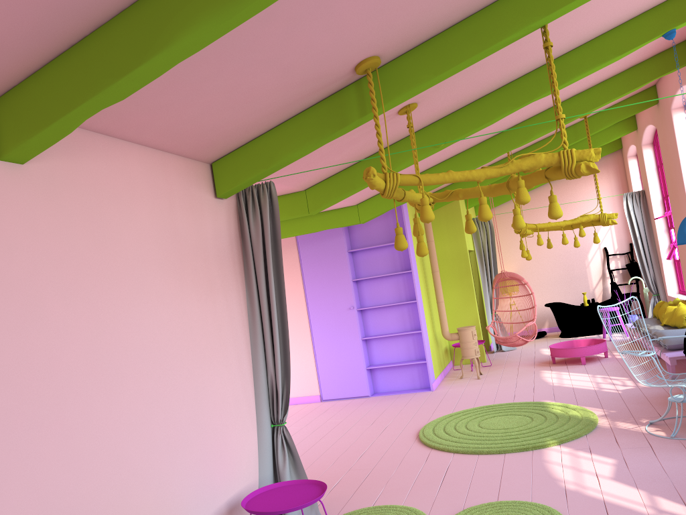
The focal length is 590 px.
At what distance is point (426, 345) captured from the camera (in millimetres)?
9170

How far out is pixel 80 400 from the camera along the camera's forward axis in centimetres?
308

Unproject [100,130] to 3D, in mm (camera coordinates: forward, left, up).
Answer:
(3524, 1441, 794)

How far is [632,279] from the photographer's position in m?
12.3

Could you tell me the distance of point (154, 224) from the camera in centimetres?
393

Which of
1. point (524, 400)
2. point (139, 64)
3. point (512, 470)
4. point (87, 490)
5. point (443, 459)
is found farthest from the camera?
point (524, 400)

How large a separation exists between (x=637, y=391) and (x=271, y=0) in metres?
6.60

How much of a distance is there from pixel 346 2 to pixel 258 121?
1.30m

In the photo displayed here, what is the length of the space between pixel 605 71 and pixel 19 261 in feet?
22.1

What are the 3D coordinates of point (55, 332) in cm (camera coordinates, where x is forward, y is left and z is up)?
(300, 145, -34)

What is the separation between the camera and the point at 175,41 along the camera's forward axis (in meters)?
2.53

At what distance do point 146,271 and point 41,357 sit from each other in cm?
99

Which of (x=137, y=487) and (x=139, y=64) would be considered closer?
(x=139, y=64)

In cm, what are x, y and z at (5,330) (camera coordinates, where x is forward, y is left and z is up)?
(272, 155, -30)

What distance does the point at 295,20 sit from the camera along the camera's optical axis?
128 inches

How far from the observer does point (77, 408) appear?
3.05 meters

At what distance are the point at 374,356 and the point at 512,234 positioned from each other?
5958mm

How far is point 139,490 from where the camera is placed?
11.1 feet

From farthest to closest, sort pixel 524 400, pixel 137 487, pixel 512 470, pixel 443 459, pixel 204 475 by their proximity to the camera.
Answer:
1. pixel 524 400
2. pixel 443 459
3. pixel 512 470
4. pixel 204 475
5. pixel 137 487

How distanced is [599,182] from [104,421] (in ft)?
41.4

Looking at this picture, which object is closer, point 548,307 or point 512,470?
point 512,470

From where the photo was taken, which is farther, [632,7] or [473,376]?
[473,376]

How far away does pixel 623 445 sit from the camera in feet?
17.5
